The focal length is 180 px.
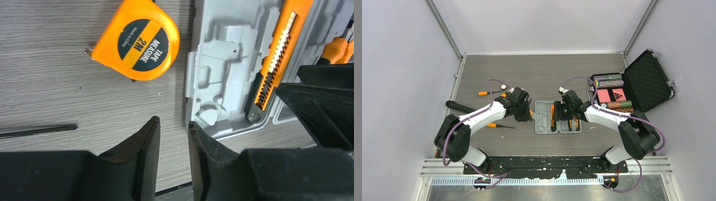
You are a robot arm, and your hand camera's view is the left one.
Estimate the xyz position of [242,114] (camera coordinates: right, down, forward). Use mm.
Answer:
(90, 18, 246)

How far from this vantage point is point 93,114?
176 mm

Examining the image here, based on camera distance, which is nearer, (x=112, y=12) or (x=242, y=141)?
(x=112, y=12)

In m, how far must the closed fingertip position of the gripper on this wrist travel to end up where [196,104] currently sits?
0.058

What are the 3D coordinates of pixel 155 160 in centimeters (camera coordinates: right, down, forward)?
(-1.3, 3.7, 11.4)

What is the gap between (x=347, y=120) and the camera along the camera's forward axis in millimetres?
151

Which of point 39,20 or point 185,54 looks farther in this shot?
point 185,54

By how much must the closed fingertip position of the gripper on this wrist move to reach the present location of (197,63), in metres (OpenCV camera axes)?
(0.023, -0.055, 0.025)

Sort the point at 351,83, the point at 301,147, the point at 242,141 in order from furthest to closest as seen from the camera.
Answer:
the point at 301,147 → the point at 242,141 → the point at 351,83

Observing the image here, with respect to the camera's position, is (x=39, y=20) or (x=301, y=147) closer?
(x=39, y=20)

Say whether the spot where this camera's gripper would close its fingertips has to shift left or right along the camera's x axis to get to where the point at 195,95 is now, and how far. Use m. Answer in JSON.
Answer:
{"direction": "right", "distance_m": 0.023}

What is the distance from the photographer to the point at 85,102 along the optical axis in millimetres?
167

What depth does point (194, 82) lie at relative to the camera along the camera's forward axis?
18.4 cm

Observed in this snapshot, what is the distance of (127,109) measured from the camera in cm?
18.7

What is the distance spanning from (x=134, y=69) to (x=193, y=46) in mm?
62

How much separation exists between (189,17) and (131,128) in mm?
129

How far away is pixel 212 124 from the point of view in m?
0.226

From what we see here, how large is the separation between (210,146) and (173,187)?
23.3 cm

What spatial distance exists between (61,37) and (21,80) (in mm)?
48

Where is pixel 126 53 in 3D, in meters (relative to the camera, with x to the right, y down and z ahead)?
(-0.039, -0.036, 0.138)

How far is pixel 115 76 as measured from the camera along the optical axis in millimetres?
165

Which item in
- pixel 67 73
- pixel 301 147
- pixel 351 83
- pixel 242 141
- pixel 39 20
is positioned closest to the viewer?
pixel 39 20

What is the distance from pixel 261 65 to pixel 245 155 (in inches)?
7.58

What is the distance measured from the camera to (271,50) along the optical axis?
0.189 m

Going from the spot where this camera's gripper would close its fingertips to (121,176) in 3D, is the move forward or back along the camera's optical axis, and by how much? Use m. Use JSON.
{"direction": "back", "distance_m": 0.100}

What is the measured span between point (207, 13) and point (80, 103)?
141 millimetres

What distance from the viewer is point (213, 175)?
5.1 centimetres
